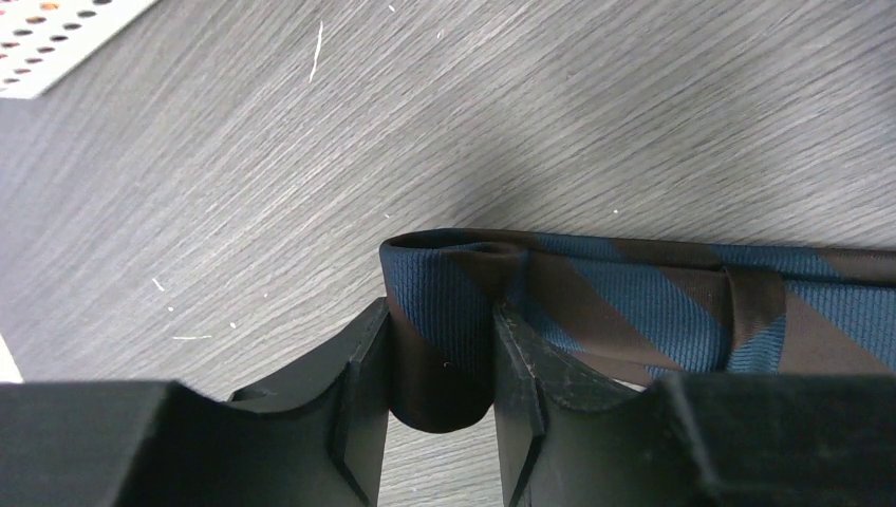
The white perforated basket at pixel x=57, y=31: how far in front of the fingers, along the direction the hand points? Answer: 0.160 m
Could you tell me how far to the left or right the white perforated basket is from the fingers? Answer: Left: 0.200 m
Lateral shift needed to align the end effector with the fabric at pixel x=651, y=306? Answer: Right: 0.072 m
